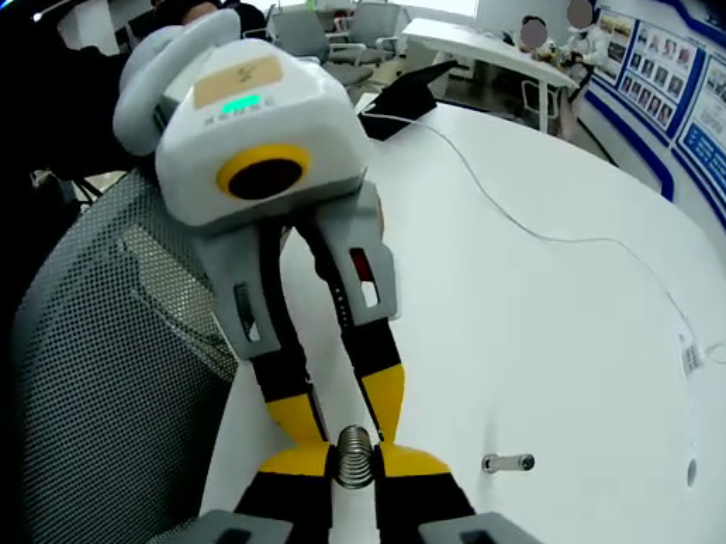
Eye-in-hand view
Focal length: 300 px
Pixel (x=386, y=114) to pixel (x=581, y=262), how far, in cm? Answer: about 36.5cm
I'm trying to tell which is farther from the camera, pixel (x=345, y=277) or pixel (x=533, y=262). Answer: pixel (x=533, y=262)
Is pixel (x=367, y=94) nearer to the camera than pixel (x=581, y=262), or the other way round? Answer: pixel (x=581, y=262)
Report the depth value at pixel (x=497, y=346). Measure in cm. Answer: about 24.4cm
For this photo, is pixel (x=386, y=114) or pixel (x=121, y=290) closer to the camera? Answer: pixel (x=121, y=290)
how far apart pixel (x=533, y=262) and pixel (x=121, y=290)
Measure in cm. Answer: about 40.1cm
